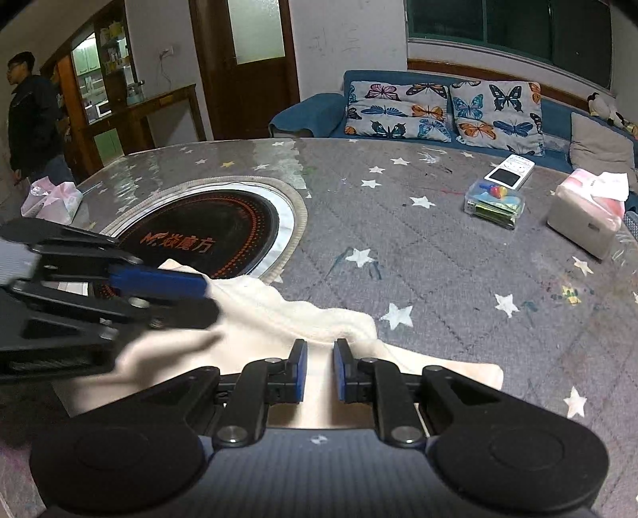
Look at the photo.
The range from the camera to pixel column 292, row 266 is 0.25m.
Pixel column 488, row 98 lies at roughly 1.30m from the camera.
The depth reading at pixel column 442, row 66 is 1.57m.
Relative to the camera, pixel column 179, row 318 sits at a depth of 0.13m.
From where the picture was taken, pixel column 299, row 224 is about 0.30m away.
